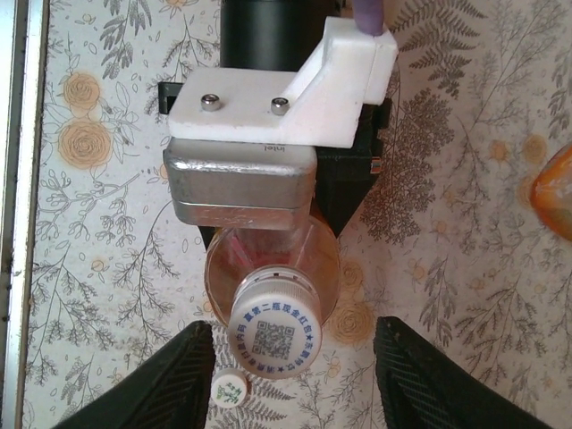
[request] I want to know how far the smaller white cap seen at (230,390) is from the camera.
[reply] The smaller white cap seen at (230,390) sits about 11.6 inches away.
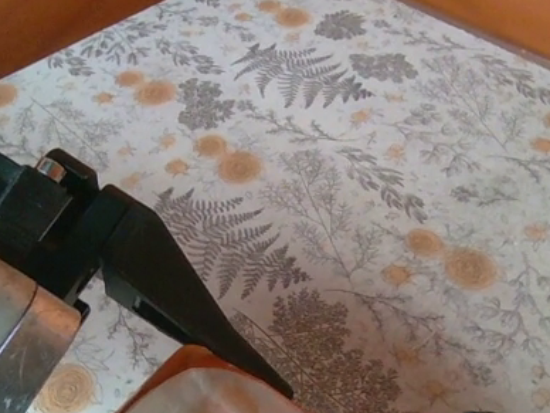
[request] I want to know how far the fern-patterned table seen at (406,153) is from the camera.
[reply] The fern-patterned table seen at (406,153) sits about 19.9 inches away.
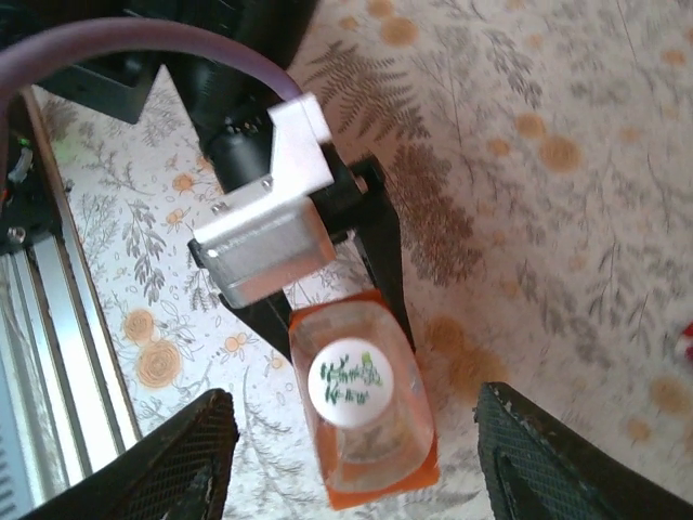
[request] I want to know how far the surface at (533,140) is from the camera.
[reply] The surface at (533,140) sits about 15.6 inches away.
